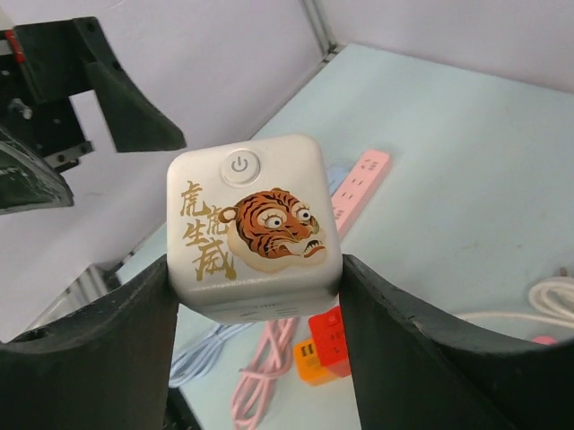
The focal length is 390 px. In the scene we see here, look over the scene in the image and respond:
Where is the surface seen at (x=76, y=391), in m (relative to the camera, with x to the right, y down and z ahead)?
(-0.034, 0.029, 0.060)

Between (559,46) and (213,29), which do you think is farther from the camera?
(213,29)

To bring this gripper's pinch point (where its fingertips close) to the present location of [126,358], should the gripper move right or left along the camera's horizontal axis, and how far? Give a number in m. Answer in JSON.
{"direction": "left", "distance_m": 0.025}

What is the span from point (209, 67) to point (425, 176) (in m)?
0.47

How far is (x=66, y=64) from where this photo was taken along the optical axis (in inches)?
10.48

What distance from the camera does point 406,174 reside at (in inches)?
24.19

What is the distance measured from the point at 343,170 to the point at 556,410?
0.61m

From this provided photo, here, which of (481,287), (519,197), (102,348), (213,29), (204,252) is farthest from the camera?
(213,29)

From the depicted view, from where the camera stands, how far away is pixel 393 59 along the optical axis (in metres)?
0.77

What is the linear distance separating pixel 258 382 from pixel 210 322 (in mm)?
138

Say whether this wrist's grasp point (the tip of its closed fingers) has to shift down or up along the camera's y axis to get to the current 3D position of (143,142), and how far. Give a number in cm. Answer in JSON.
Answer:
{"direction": "up", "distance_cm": 7.2}

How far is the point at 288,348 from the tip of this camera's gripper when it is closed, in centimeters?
40.3

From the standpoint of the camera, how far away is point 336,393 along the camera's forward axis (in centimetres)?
47.9

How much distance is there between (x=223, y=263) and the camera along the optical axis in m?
0.12

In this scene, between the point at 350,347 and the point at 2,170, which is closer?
the point at 350,347

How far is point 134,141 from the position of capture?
0.28 m

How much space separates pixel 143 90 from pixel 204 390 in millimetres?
530

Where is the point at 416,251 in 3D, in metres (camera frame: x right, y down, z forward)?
(0.176, 0.050, 0.540)

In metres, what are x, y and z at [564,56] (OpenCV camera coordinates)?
(0.375, -0.215, 0.546)

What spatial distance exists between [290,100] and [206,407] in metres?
0.63

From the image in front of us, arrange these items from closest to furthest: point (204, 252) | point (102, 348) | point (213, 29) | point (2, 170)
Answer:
point (102, 348), point (204, 252), point (2, 170), point (213, 29)

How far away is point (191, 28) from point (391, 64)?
1.279ft

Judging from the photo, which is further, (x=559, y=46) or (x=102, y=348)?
(x=559, y=46)

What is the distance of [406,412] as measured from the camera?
80 mm

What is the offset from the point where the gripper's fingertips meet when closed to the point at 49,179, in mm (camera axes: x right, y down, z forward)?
(-112, -36, 41)

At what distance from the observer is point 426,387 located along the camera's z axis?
0.07 meters

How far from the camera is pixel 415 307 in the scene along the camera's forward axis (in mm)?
93
